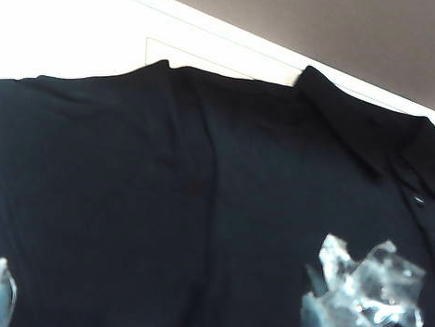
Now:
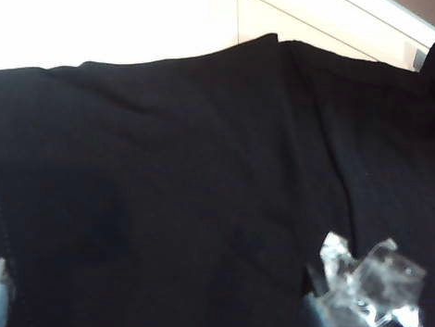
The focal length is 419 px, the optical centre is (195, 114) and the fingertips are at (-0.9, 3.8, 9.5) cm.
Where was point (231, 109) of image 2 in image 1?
[134, 103]
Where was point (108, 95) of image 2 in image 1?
[54, 93]
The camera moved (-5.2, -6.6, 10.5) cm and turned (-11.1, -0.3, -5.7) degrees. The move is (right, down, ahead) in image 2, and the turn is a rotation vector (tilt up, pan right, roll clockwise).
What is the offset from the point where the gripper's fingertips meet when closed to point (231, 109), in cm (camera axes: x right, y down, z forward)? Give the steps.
Match in image 1: (134, 103)
Lens distortion: small
With the camera's turn undone = (134, 103) rotated by (11.1, 0.3, 5.7) degrees = (140, 14)
Disparity in y = 14 − 109 = -95 px
Pixels from centre = 14 − 114 = -100 px
Depth = (focal length × move down − pixels from centre × move ahead) ÷ disparity = (419 × (-6.6) − (-100) × 10.5) ÷ (-95) = (-2765.4 − (-1050)) ÷ (-95) = -1715.4 ÷ (-95) = 18.1 cm
Right of the camera = (x − centre x) × depth ÷ focal length = (231 − 195) × 18.1 ÷ 419 = 1.6 cm
Down from the camera = (y − centre y) × depth ÷ focal length = (109 − 114) × 18.1 ÷ 419 = -0.2 cm
Offset = (right, down, depth) − fingertips = (1.6, -0.2, 18.1) − (-0.9, 3.8, 9.5) = (2.5, -4.0, 8.6) cm
Between the fingers? no
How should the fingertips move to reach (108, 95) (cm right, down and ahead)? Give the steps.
Match in image 1: (54, 93)
Lens distortion: small
With the camera's turn undone = (54, 93) rotated by (11.1, 0.3, 5.7) degrees = (59, -4)
Disparity in y = -4 − 95 = -99 px
Pixels from centre = -4 − 114 = -118 px
Depth = (focal length × move down − pixels from centre × move ahead) ÷ disparity = (419 × (-6.6) − (-118) × 10.5) ÷ (-99) = (-2765.4 − (-1239)) ÷ (-99) = -1526.4 ÷ (-99) = 15.4 cm
Right of the camera = (x − centre x) × depth ÷ focal length = (108 − 195) × 15.4 ÷ 419 = -3.2 cm
Down from the camera = (y − centre y) × depth ÷ focal length = (95 − 114) × 15.4 ÷ 419 = -0.7 cm
Offset = (right, down, depth) − fingertips = (-3.2, -0.7, 15.4) − (-0.9, 3.8, 9.5) = (-2.3, -4.5, 5.9) cm
Between the fingers? no
